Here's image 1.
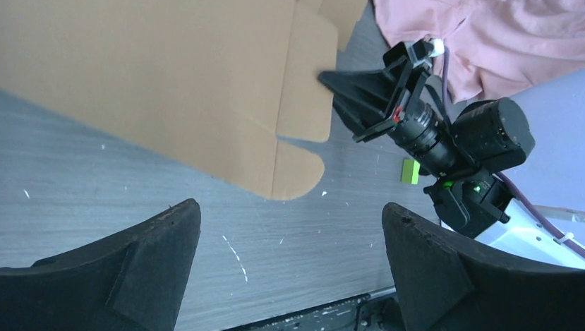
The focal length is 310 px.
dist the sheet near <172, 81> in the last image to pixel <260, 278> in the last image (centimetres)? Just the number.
30.2
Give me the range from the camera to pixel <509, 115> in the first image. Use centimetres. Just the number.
30.6
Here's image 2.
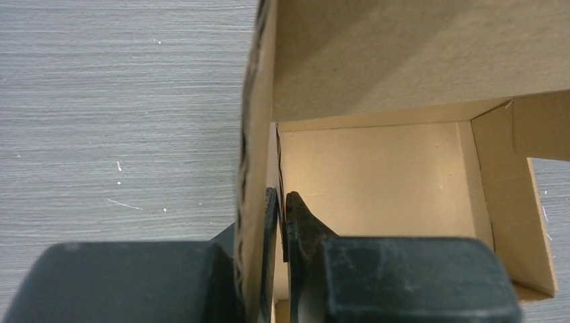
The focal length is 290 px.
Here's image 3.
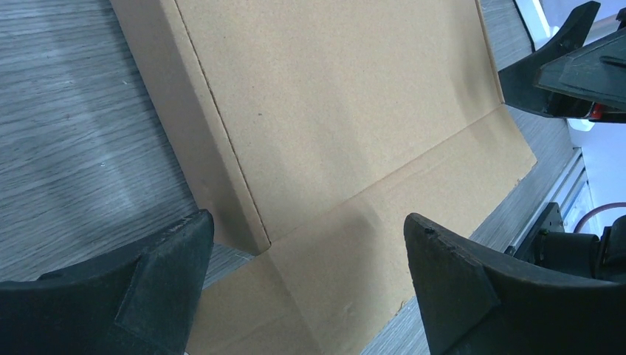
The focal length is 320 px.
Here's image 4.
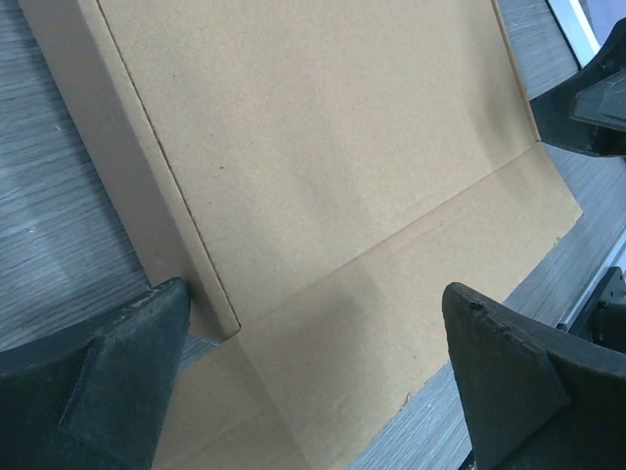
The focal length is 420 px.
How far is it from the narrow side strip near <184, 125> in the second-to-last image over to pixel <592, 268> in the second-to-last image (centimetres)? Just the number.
48.4
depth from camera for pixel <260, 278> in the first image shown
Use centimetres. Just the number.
42.8
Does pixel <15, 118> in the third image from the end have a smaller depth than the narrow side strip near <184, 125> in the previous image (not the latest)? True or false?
False.
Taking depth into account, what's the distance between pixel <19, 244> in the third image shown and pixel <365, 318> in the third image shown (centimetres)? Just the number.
15.3
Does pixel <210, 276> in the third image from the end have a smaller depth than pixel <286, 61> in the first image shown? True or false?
True.
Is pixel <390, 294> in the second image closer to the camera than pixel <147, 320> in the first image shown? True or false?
True.
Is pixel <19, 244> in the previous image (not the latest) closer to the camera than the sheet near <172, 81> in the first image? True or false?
True.
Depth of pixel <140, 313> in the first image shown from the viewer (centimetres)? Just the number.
9.0
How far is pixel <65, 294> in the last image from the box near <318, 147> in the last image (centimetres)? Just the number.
11.6
